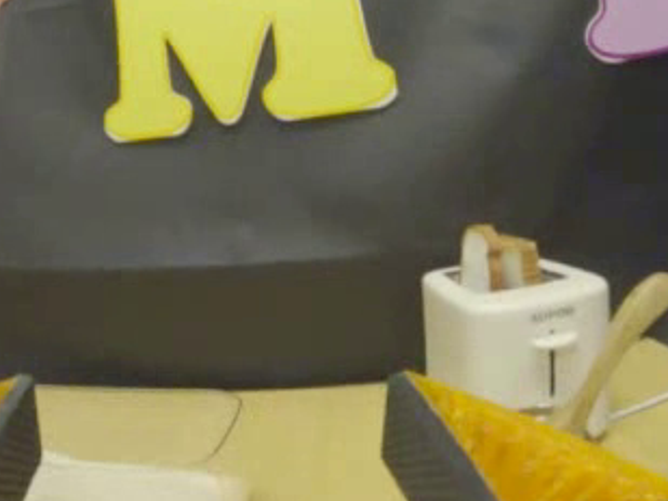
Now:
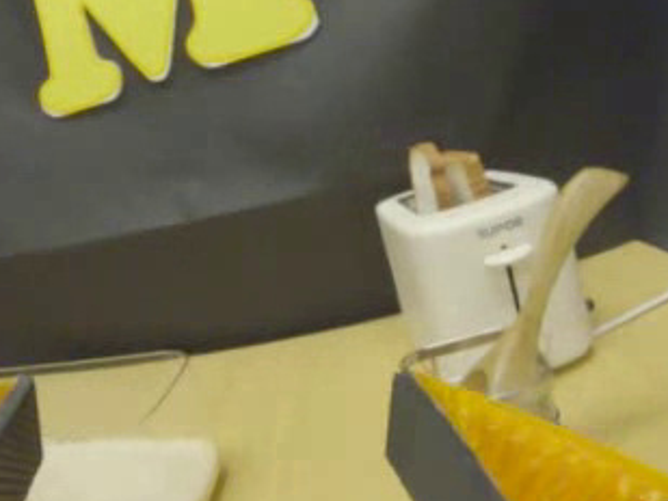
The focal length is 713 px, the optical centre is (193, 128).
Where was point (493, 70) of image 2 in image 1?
[555, 164]
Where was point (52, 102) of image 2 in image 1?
[117, 126]
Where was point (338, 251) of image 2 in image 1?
[376, 314]
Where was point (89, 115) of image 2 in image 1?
[152, 145]
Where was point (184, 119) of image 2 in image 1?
[248, 165]
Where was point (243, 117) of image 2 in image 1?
[307, 172]
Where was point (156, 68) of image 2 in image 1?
[229, 111]
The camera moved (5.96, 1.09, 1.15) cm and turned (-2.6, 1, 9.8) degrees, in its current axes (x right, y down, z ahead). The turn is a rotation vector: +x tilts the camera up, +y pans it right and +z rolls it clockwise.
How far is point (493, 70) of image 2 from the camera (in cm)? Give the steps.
Match in image 1: (555, 164)
Lens distortion: too large to triangulate
Depth ≈ 66.5 cm
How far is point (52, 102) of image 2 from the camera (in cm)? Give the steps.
Match in image 1: (117, 126)
Lens distortion: small
Corrected for the turn = (117, 126) rotated by (2.6, -1, -9.8) degrees = (102, 108)
Disparity in x = 102 - 52 = 50 px
Pixels from centre = 102 - 193 = -91 px
Depth = (focal length * move right - pixels from centre * move ahead) / disparity = (713 * 5.96 - (-91) * 1.15) / 50 = (4249.48 - (-104.65)) / 50 = 4354.13 / 50 = 87.1 cm
